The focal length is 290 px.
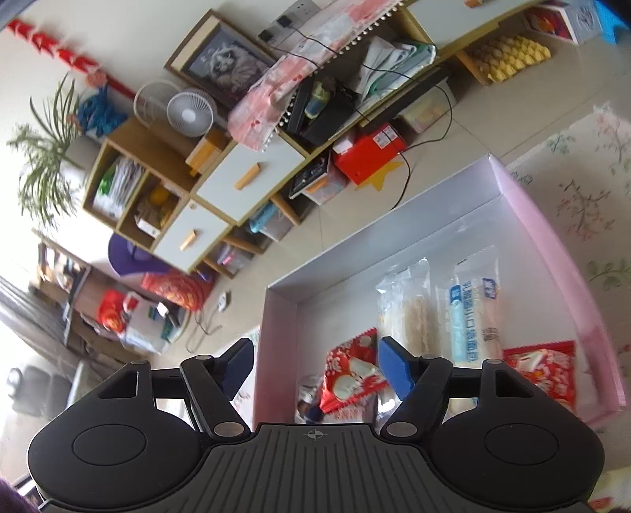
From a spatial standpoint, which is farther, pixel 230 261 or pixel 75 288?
pixel 75 288

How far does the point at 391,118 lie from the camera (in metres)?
0.793

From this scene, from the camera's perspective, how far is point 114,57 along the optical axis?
0.714 metres

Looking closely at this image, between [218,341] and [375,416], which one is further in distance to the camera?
[218,341]

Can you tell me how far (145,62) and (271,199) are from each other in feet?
2.562

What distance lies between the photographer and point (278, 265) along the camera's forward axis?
1.095m

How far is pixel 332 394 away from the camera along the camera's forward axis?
0.618 ft

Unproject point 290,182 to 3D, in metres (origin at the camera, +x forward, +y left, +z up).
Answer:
(1.017, 0.094, 0.318)

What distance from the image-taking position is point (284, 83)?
709 millimetres

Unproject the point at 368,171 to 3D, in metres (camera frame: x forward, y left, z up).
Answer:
(0.919, -0.171, 0.329)

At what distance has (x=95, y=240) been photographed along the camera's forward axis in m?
1.374

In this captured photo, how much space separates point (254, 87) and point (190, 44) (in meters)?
0.330

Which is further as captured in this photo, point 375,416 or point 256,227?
point 256,227

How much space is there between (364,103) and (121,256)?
1202 millimetres

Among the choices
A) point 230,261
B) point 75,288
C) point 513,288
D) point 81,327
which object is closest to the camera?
point 513,288

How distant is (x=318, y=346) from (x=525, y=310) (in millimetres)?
183

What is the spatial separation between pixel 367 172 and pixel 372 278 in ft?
2.443

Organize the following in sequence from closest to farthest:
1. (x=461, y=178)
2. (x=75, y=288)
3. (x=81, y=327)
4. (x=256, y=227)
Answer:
(x=461, y=178) → (x=256, y=227) → (x=75, y=288) → (x=81, y=327)

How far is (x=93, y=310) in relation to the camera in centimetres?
150.5

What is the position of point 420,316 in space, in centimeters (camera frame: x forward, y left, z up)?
(19.1, -7.0, -3.0)

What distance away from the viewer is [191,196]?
951mm

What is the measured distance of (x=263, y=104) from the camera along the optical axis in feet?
2.463

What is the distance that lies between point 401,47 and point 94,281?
6.874 ft
